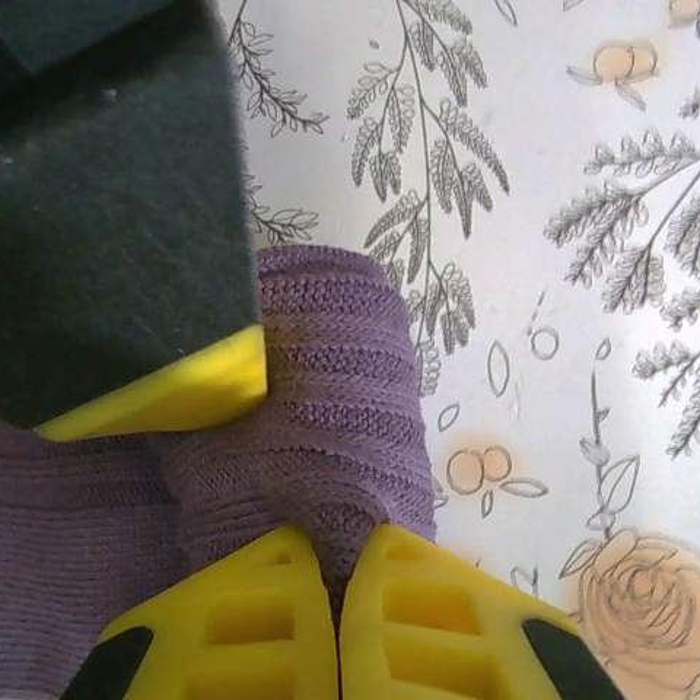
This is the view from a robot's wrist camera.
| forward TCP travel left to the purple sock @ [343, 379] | 18 millimeters. |
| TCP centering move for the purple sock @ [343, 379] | 1 millimeter to the right, 24 millimeters up. |
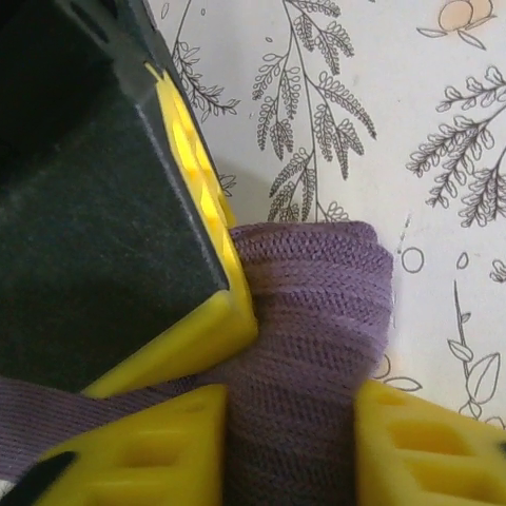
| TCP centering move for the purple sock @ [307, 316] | 4 millimeters to the right, 22 millimeters up. |
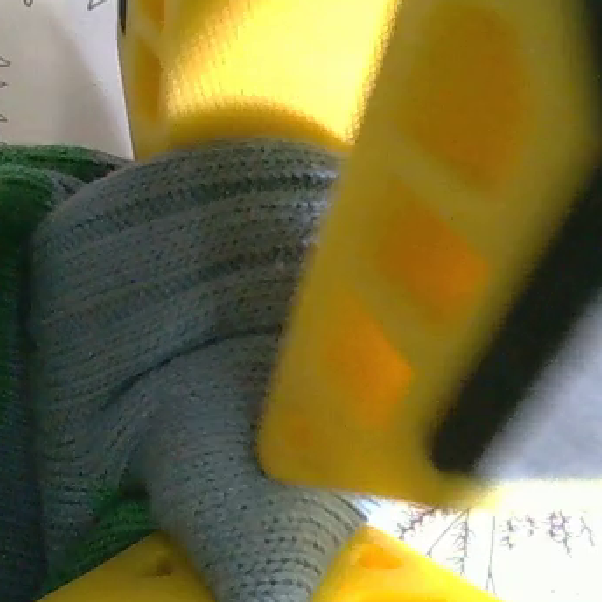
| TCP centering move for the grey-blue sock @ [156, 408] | 13 millimeters to the left, 26 millimeters up. |
